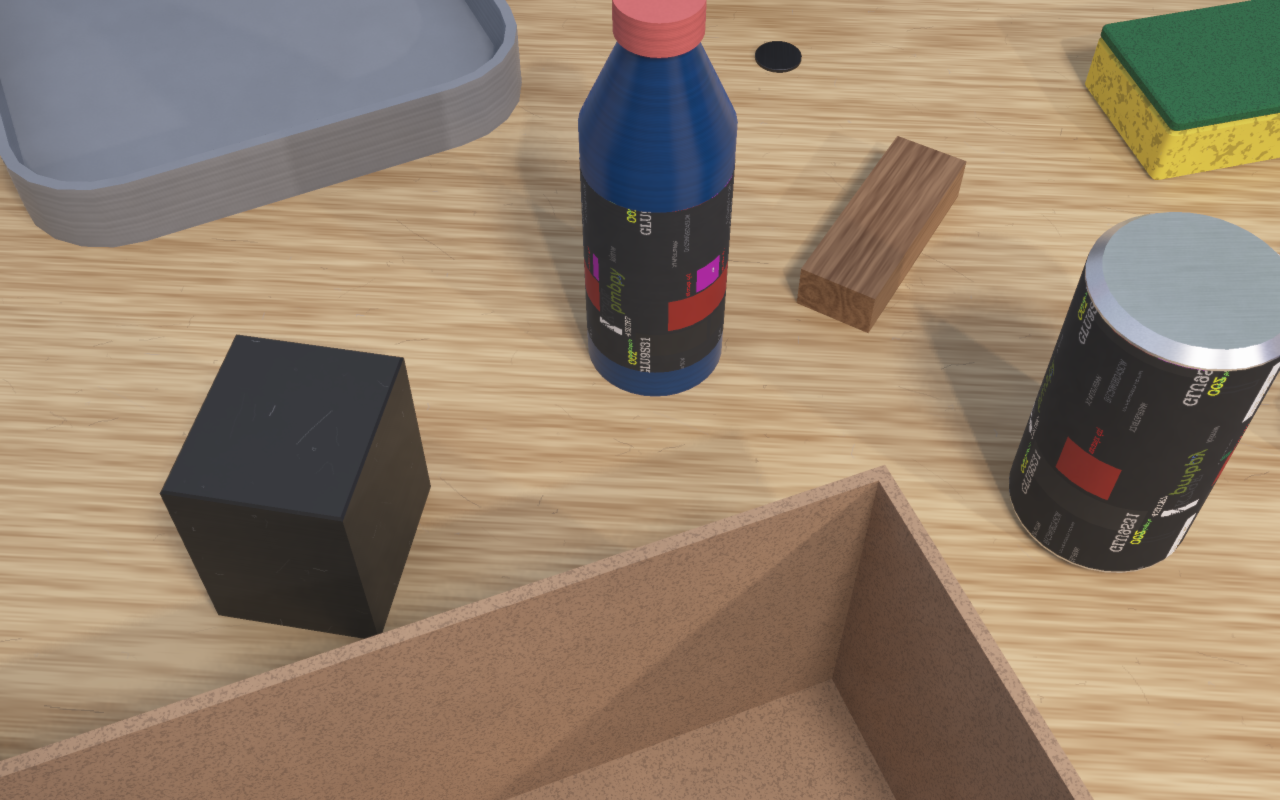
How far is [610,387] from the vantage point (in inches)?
21.60

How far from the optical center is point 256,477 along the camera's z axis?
16.80 inches

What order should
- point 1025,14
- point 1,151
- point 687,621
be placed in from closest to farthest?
point 687,621 < point 1,151 < point 1025,14

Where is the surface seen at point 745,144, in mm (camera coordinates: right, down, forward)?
(49, -119, 640)

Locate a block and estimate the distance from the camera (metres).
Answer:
(302, 486), 0.425 metres

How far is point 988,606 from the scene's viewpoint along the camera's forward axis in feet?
1.59

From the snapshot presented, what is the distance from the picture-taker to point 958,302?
0.58 m

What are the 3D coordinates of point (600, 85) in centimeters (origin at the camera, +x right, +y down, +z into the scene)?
(-1.3, -10.5, 45.5)

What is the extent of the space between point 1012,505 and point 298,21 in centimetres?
43.0

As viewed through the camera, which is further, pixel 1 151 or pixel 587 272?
pixel 1 151

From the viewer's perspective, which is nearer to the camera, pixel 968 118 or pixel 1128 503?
pixel 1128 503

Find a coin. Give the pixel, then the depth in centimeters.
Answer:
(778, 56), 67.7 centimeters

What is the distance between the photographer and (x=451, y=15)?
0.70m

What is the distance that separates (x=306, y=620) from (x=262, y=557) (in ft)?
0.13

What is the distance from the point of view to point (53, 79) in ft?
2.18

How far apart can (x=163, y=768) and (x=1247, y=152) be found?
1.724 ft

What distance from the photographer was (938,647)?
36.8 cm

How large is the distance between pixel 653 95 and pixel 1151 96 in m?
0.28

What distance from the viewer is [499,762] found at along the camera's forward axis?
0.42 meters
